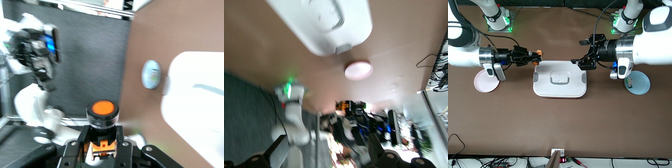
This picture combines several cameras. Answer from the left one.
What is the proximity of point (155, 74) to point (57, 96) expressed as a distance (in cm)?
114.9

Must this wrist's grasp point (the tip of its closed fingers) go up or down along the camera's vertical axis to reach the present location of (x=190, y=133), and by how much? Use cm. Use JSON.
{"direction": "down", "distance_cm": 6.7}

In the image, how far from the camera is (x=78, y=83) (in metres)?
1.518

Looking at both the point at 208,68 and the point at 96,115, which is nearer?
the point at 96,115

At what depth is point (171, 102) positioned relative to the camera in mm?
432

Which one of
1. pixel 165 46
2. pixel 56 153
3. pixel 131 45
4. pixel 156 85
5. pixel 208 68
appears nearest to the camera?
pixel 56 153

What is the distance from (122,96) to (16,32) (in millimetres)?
1189

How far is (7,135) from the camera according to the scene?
4.141ft

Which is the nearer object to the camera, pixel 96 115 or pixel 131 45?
pixel 96 115

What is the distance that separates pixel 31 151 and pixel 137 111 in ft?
3.112

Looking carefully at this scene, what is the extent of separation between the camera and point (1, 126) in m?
1.342

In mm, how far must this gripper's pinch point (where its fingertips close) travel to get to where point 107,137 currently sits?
22

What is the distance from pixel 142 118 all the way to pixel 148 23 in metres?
0.688

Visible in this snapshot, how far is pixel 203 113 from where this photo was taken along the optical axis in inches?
12.40

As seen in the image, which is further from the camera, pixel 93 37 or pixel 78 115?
pixel 78 115

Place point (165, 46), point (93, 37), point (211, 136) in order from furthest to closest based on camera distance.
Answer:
point (93, 37), point (165, 46), point (211, 136)

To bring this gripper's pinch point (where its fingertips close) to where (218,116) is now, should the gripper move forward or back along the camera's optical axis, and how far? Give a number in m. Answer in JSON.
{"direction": "forward", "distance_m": 0.114}

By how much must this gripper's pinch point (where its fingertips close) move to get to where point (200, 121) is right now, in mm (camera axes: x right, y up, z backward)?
(220, -28, -155)

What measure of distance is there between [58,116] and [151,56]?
0.679 m

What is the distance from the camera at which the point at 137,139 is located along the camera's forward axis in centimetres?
91.9

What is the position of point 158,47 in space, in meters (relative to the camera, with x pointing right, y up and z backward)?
(0.278, 0.229, -0.824)

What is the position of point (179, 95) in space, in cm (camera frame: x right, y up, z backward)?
(19.7, -3.1, -39.8)

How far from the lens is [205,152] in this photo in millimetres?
299

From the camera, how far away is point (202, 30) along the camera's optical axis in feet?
1.717

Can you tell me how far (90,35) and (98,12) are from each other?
0.234m

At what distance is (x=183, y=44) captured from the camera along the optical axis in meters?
0.613

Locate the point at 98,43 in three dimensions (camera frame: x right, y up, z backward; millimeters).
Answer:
(-149, 433, -1439)
